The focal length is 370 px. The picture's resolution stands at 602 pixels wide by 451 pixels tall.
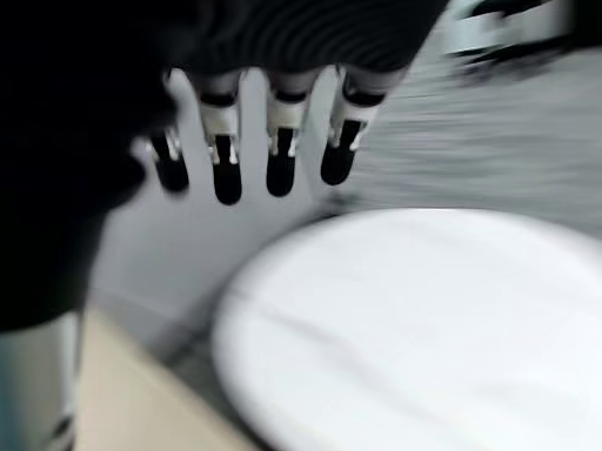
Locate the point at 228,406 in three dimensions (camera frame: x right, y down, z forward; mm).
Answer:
(-66, 166, 325)

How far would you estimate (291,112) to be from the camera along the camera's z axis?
0.469ft

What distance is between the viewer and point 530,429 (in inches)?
9.03

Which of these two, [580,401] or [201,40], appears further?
[580,401]

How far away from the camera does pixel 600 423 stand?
0.741 feet

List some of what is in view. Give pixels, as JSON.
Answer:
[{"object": "table", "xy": [429, 350]}]

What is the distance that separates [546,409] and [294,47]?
265mm

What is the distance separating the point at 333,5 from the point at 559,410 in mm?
270

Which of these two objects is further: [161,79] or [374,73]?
[374,73]

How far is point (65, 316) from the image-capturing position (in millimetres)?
69

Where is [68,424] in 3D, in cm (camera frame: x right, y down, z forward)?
(-6.7, 5.8, 9.7)

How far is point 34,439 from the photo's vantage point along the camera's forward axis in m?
0.084

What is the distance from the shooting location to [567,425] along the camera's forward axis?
0.747 ft

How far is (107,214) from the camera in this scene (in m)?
0.060

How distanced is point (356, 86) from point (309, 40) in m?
0.051

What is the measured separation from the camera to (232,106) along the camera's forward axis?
0.456 feet

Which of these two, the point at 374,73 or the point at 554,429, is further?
the point at 554,429
